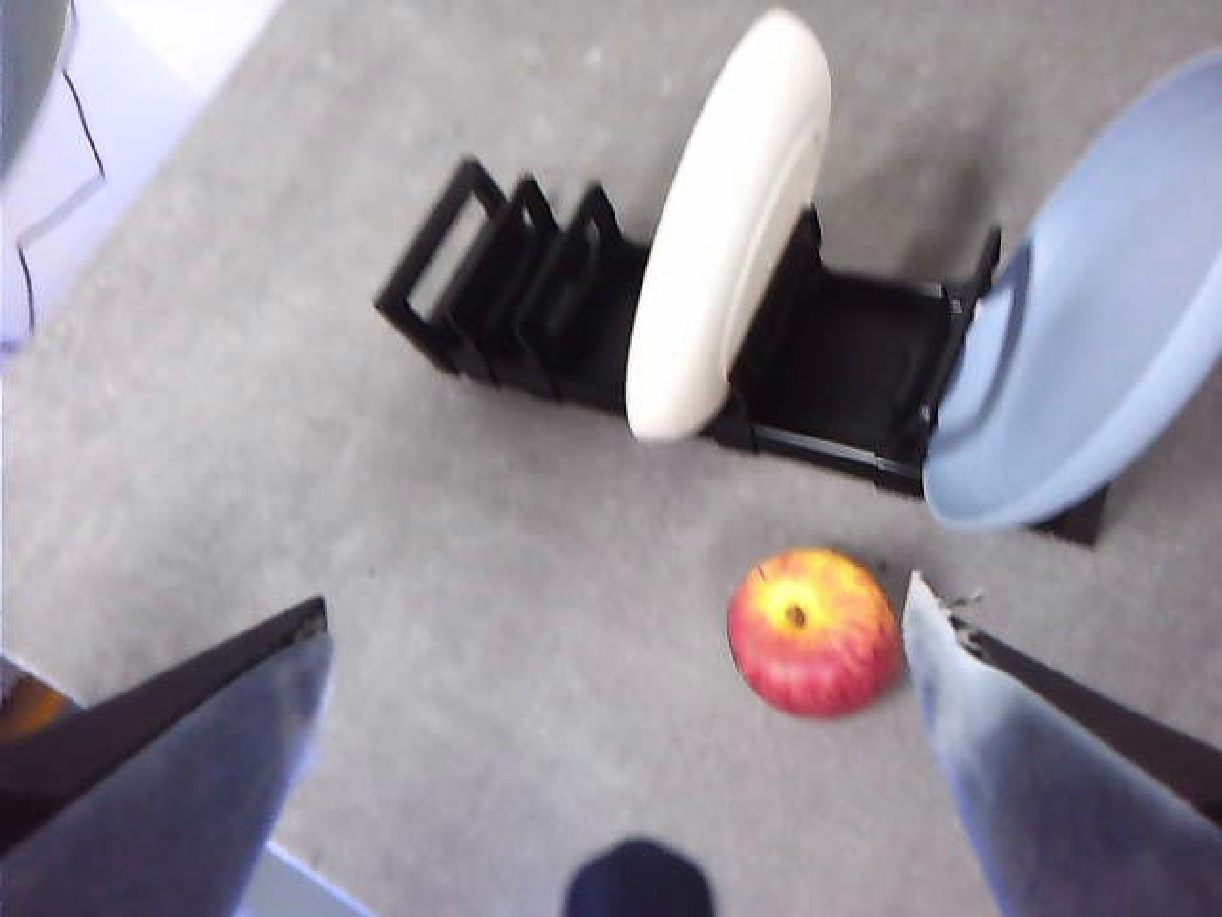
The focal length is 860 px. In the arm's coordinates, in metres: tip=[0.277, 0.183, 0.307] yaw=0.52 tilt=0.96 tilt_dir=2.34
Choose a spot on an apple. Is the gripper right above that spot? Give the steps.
Apple: at (812, 629)
Spot straight below the gripper: (843, 857)
Offset right in the picture ≈ 0.004 m
Offset up in the picture ≈ 0.078 m
Picture right, in the arm's axes = (cos(yaw), sin(yaw)) = (cos(0.52), sin(0.52)) = (0.868, 0.497)
Picture up, in the arm's axes = (-sin(yaw), cos(yaw)) = (-0.497, 0.868)
Move = offset right × picture right + offset up × picture up = 0.004 × (0.868, 0.497) + 0.078 × (-0.497, 0.868) = (-0.035, 0.070) m
Target = tip + move = (0.277, 0.183) + (-0.035, 0.070) = (0.242, 0.253) m
Distance to move = √((-0.035)² + 0.070²) = 0.078 m
Lined up (within 0.02 m)? 0.078 ≥ 0.02, so no
